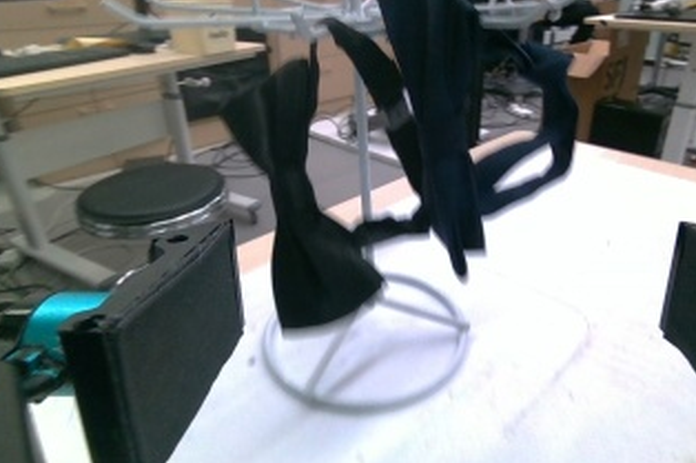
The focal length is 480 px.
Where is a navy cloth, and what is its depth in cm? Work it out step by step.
Location: (326, 280)
Edge pixels: (266, 82), (336, 318)
Apparent size = √((336 - 266)² + (318 - 82)²) = 246 px
Physical size ≈ 9.8 cm
Distance from the camera = focal length × physical size / apparent size = 480 × 9.8 / 246 = 19.1 cm
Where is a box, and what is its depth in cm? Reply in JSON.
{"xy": [604, 74], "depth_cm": 218.7}
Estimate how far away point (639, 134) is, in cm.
205.7
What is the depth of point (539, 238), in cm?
44.9
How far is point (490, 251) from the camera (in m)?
0.427
